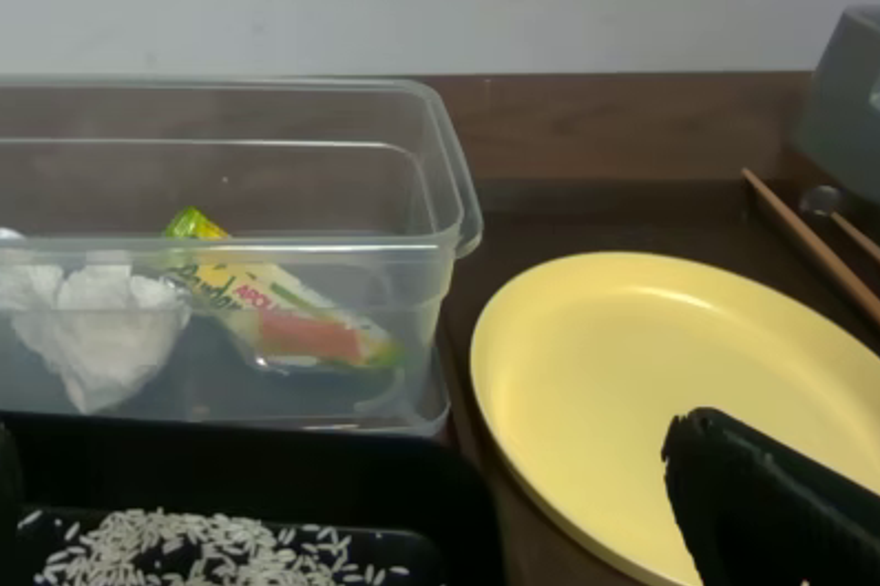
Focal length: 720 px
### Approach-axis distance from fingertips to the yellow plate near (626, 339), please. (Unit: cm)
approx. 21 centimeters

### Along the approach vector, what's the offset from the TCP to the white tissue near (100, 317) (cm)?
approx. 14 centimeters

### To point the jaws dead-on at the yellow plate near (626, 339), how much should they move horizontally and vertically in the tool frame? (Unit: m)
right 0.14 meters, down 0.14 meters

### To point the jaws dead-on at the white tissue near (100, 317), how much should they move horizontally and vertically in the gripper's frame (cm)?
left 9 centimeters, down 8 centimeters

